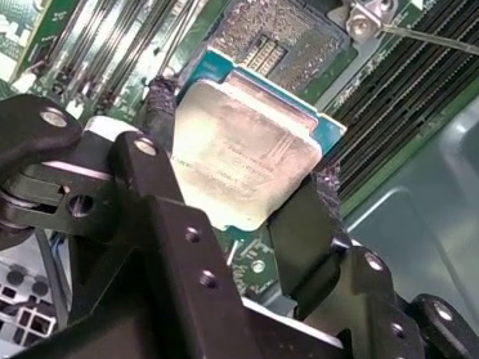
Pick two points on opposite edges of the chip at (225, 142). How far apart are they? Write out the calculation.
Real size ≈ 4.2 cm
Edge pixels: (176, 111), (296, 187)
Apparent size = √((296 − 176)² + (187 − 111)²) = 142 px
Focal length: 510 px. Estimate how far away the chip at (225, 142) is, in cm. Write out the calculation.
Distance = focal length × real size ÷ apparent size = 510 × 4.2 ÷ 142 = 15.1 cm
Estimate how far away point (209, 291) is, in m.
0.075
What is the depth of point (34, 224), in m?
0.101
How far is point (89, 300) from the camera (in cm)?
9.6
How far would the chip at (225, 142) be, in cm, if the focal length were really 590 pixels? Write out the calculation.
Distance = focal length × real size ÷ apparent size = 590 × 4.2 ÷ 142 = 17.5 cm
